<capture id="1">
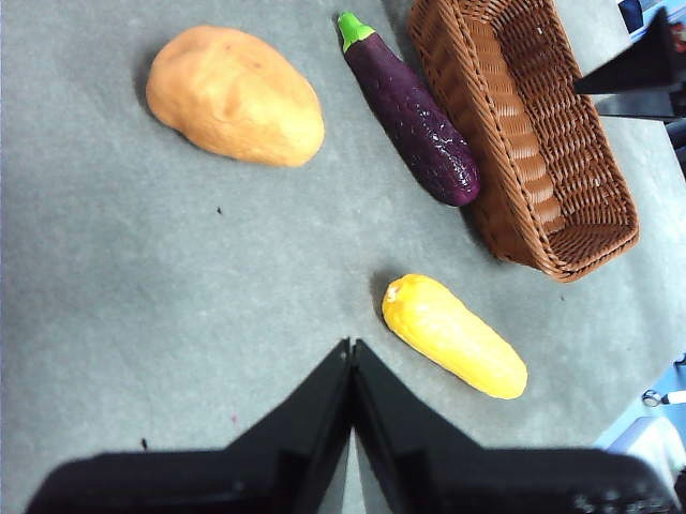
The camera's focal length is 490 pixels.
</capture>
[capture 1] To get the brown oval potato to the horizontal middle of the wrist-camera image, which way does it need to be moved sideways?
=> Right.
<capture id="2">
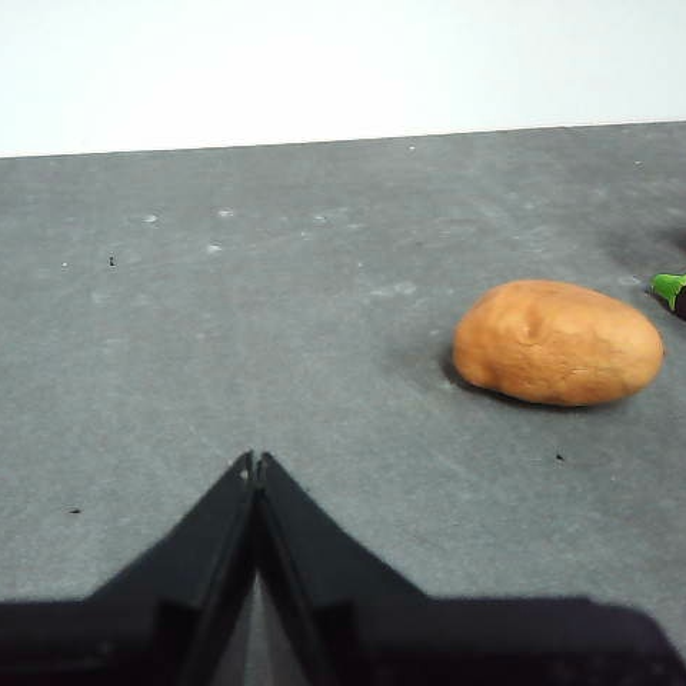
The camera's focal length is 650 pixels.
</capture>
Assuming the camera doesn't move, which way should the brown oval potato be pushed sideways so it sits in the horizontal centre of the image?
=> Left.
